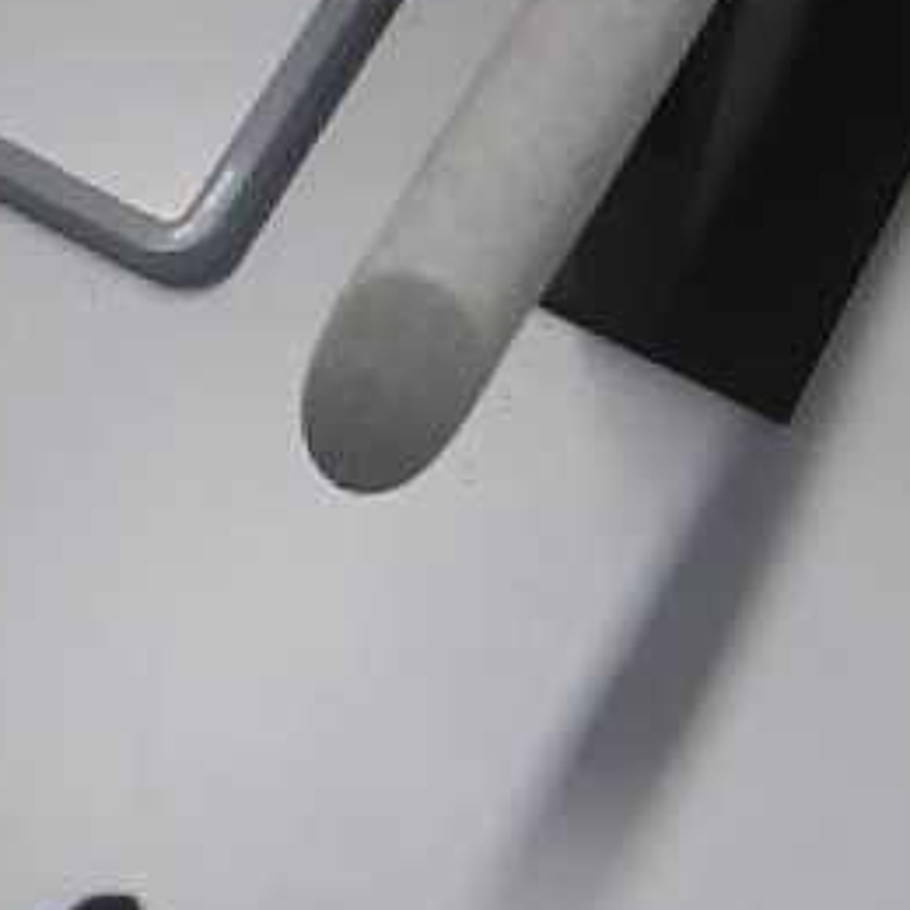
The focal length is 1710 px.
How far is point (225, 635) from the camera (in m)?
0.318
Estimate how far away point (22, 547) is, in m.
0.319
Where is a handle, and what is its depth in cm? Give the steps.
Location: (565, 99)
Edge pixels: (451, 124), (592, 210)
Size in pixels = √((592 − 451)² + (210 − 124)²) = 165 px
True size ≈ 1.7 cm
Distance = focal length × true size ÷ size in pixels = 1710 × 1.7 ÷ 165 = 17.6 cm
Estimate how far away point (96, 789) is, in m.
0.310
